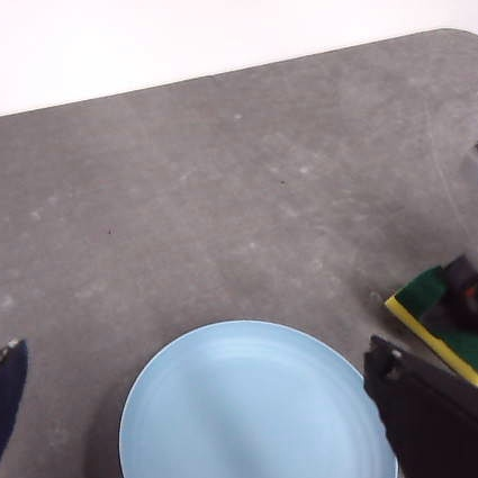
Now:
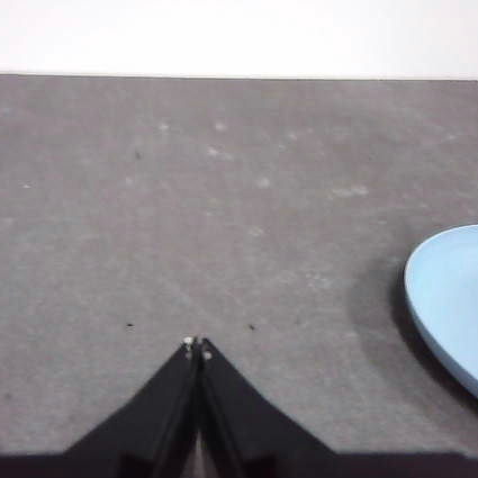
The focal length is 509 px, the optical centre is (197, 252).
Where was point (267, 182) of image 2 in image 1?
[10, 300]
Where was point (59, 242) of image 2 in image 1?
out of view
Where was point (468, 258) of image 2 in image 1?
[180, 368]
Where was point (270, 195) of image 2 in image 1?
[14, 319]
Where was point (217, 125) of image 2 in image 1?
out of view
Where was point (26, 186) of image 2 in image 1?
out of view
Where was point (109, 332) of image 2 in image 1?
out of view
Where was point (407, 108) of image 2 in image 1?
[146, 139]
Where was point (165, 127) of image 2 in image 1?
out of view
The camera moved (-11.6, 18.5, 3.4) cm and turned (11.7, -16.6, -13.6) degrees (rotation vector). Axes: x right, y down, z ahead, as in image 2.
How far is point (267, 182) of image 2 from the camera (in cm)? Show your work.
In image 1: (10, 300)
Lens distortion: small
With the camera's turn undone = (10, 300) rotated by (-11.7, 16.6, 13.6) degrees = (143, 374)
Shift in y = 374 - 182 = 192 px
Pixels from centre = 374 - 252 = 122 px
Depth = (focal length · move down - pixels from centre · move ahead) / shift = (509 · 18.5 - 122 · 3.4) / 192 = (9416.5 - 414.8) / 192 = 9001.7 / 192 = 46.9 cm
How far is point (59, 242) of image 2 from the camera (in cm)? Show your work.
In image 1: out of view, so can't triangulate
Estimated depth ≈ 37.0 cm
